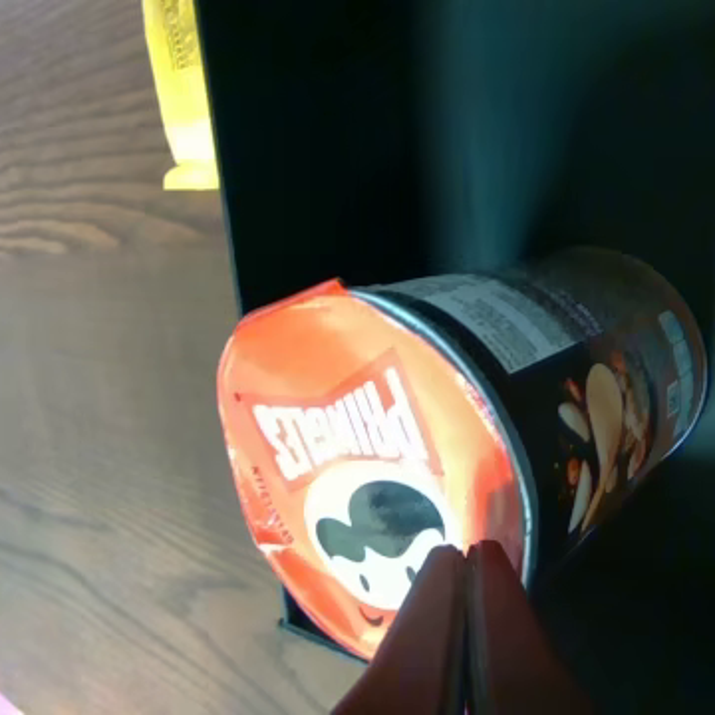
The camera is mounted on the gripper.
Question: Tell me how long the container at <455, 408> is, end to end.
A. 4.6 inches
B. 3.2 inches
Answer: A

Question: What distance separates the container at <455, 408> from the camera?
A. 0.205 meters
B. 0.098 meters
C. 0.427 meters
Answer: B

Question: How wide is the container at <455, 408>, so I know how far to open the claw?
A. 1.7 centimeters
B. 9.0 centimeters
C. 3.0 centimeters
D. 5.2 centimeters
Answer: D

